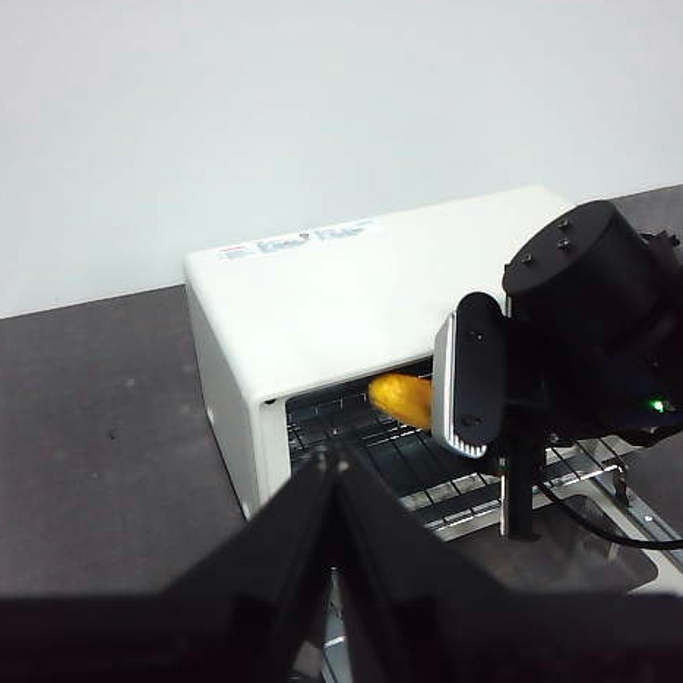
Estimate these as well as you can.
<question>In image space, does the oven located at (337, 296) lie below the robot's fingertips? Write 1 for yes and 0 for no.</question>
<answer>0.</answer>
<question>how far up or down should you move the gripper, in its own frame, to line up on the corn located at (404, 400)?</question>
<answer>8.8 centimetres down.</answer>
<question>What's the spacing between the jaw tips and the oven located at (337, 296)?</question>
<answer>37.2 centimetres.</answer>
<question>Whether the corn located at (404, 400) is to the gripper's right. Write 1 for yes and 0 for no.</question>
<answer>1</answer>
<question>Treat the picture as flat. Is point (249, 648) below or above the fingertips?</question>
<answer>Below.</answer>
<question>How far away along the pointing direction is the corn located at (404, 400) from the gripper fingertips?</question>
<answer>21.6 centimetres.</answer>
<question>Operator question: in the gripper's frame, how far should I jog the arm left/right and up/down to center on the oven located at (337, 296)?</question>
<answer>0.2 centimetres to the right, 7.5 centimetres down.</answer>
